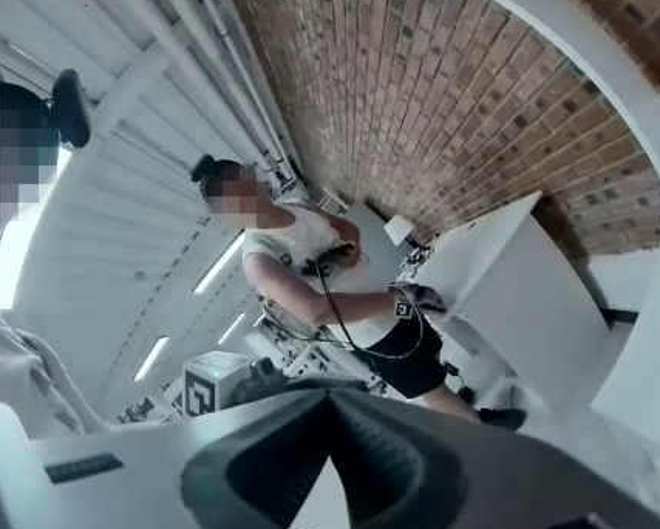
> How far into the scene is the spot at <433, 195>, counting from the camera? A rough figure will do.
1.4m
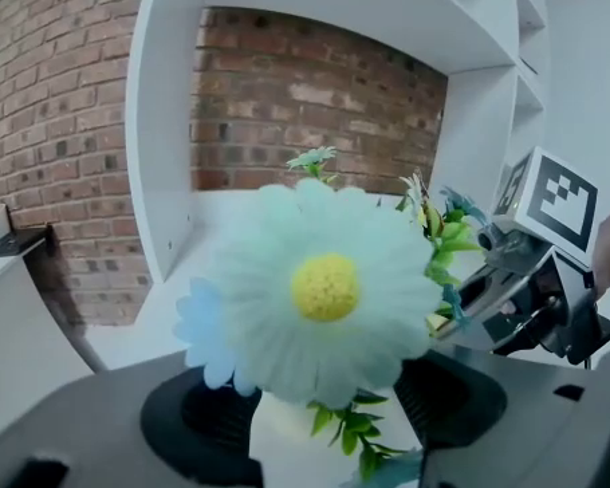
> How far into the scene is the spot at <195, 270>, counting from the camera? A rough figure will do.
0.3m
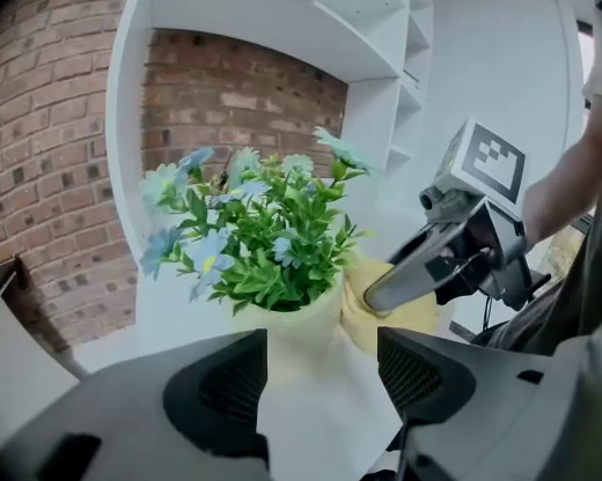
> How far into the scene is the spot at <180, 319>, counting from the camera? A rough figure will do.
0.2m
